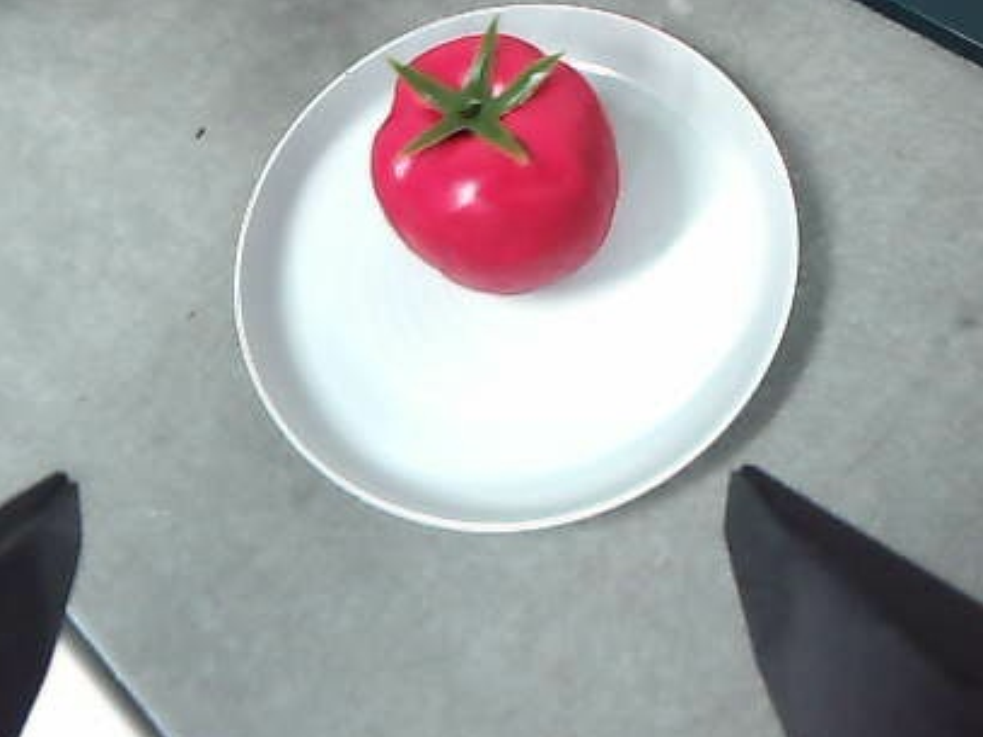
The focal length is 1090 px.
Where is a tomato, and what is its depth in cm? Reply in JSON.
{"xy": [498, 163], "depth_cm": 31.5}
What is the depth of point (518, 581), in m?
0.331
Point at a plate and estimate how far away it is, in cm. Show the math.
Pixel: (409, 395)
Edge pixels: (235, 269), (795, 269)
Size in the image = 795 − 235 = 560 px
Physical size ≈ 18.5 cm
Depth = focal length × physical size / size in the image = 1090 × 18.5 / 560 = 36.0 cm
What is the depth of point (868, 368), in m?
0.327
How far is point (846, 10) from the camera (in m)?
0.376
